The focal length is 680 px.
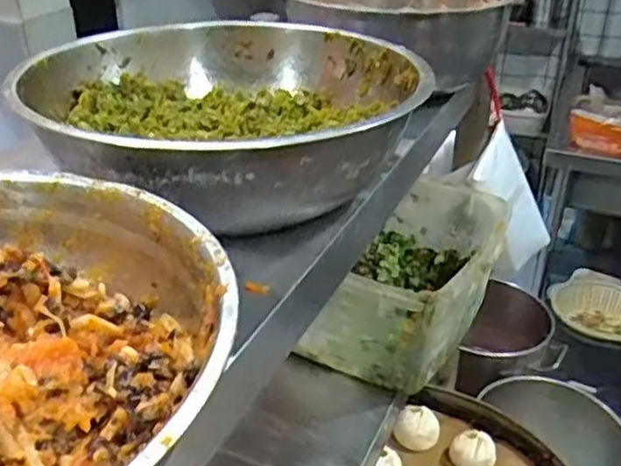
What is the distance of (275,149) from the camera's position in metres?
0.342

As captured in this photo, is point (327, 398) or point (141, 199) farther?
point (327, 398)

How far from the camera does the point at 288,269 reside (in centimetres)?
38.8

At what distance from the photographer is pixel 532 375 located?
4.206 ft

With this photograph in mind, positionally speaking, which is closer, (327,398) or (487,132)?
(327,398)

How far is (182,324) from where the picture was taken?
29.1 cm

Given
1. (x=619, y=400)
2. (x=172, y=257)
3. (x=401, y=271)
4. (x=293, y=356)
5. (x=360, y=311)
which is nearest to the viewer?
(x=172, y=257)

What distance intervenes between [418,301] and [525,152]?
188.2cm

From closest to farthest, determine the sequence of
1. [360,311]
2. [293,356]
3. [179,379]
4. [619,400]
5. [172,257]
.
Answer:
[179,379], [172,257], [360,311], [293,356], [619,400]

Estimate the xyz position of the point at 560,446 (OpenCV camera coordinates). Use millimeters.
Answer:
(469, 401, 1287)

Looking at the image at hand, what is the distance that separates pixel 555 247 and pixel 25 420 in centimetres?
214.2

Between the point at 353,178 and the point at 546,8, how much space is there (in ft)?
4.971

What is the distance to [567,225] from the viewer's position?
7.770 ft

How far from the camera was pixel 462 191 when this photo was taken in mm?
761

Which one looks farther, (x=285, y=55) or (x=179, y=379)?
(x=285, y=55)

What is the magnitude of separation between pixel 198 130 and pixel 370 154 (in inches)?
5.65

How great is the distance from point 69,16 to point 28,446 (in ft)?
5.785

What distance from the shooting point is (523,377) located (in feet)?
4.181

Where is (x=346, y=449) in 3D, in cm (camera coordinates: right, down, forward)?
(3.2, 19.6, 61.6)

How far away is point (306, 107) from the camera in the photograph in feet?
1.676

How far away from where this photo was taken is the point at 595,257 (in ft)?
7.397

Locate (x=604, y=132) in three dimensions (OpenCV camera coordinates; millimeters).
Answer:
(706, -241, 1658)

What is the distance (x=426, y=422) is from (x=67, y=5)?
1436 millimetres
